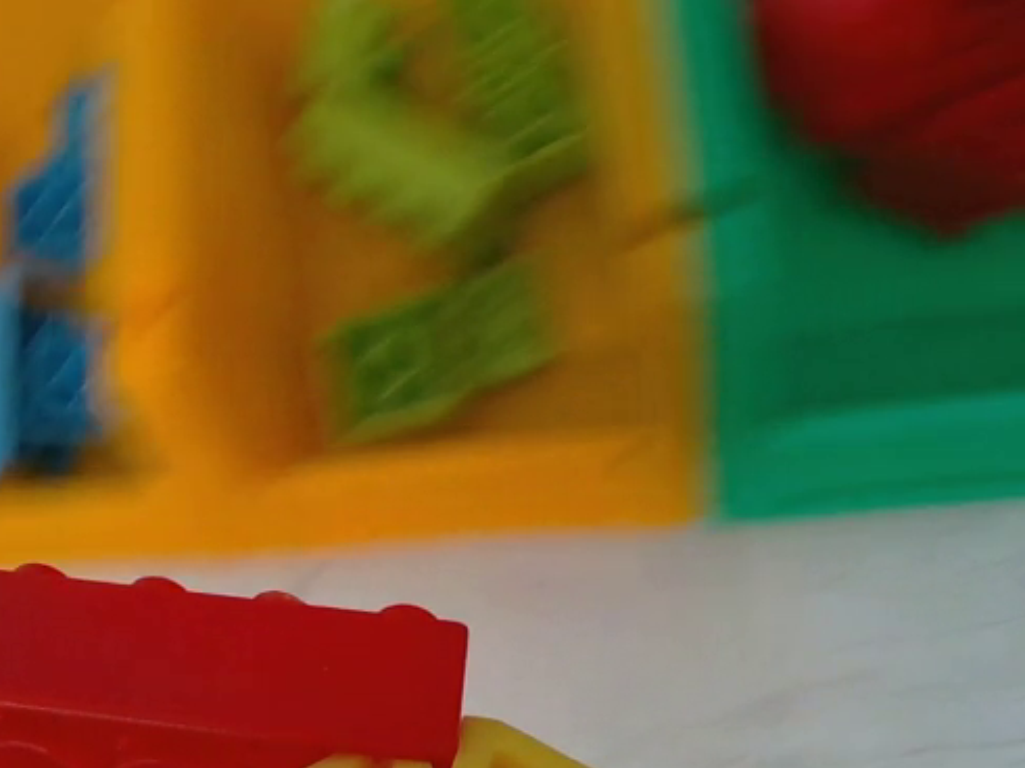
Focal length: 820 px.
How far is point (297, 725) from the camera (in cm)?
8.3
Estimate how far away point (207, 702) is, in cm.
8.5
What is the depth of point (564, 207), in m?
0.241
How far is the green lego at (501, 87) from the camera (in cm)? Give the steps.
True span ~ 3.0 cm
Edges: (465, 105), (564, 56)
Span in the image = sqrt((564 - 465)**2 + (105 - 56)**2) = 110 px
Depth = focal length * true span / span in the image = 820 * 3.0 / 110 = 22.4 cm
